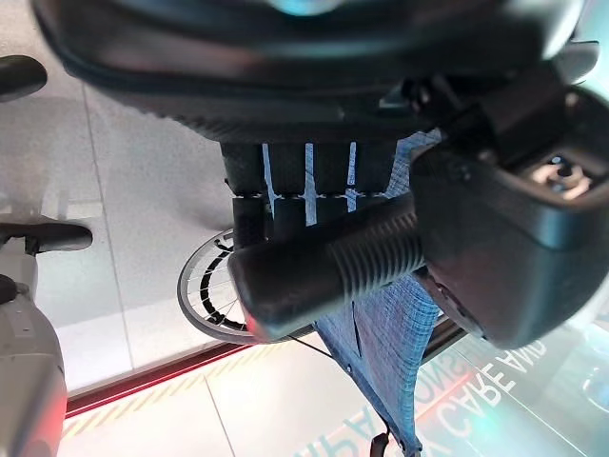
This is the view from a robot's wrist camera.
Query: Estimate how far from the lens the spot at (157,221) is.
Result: approximately 81 centimeters
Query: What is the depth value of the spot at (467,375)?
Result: approximately 121 centimeters
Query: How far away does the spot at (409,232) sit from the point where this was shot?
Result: approximately 9 centimeters
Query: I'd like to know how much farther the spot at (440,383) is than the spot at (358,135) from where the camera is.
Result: approximately 108 centimeters
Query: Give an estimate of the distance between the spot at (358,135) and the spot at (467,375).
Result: approximately 142 centimeters
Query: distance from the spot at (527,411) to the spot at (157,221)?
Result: approximately 147 centimeters
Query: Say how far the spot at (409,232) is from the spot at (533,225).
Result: approximately 4 centimeters
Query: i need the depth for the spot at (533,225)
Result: approximately 5 centimeters
